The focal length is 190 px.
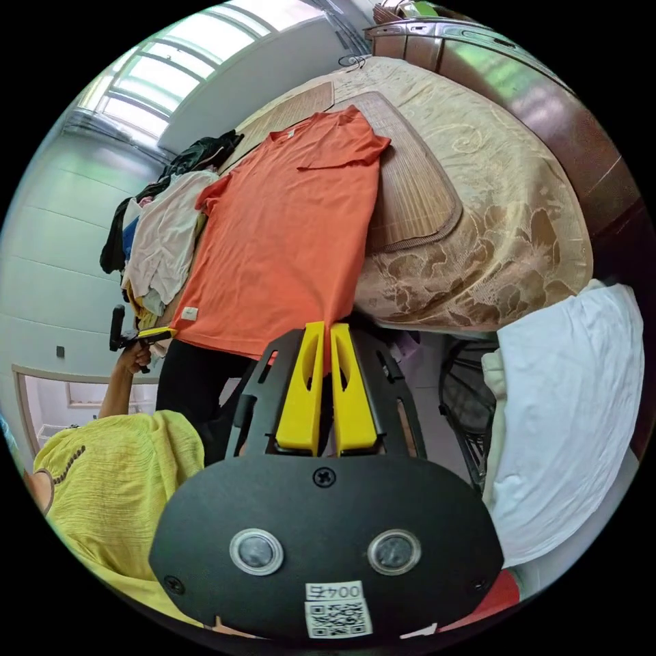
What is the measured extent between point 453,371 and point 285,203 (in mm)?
773

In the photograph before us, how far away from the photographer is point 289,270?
1.128 ft

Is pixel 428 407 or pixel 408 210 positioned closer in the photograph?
pixel 408 210

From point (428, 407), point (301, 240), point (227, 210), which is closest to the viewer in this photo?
point (301, 240)

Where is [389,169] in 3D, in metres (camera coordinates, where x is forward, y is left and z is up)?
(0.281, -0.116, 0.321)

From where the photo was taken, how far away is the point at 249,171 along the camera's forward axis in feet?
1.748

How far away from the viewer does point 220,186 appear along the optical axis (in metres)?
0.591

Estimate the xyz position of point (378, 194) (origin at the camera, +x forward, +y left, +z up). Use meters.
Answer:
(0.286, -0.087, 0.252)

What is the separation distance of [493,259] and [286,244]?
0.370 metres

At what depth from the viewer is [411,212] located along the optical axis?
0.825 ft

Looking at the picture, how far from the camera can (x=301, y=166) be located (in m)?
0.393

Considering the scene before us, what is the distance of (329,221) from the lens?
32.1 cm

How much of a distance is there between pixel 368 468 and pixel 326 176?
50.4 centimetres

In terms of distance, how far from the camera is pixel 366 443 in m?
0.060

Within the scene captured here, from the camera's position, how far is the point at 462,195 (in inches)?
8.17

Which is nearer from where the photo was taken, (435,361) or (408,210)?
(408,210)

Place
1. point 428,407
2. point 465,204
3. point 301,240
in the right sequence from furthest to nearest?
1. point 428,407
2. point 301,240
3. point 465,204

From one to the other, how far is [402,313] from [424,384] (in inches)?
23.32

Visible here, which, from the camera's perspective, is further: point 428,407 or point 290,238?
point 428,407

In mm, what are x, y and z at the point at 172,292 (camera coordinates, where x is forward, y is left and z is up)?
(656, 697, 179)

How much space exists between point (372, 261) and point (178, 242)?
83.3 centimetres

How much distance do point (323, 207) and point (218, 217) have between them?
49.8cm

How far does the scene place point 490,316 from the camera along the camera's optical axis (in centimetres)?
23.1
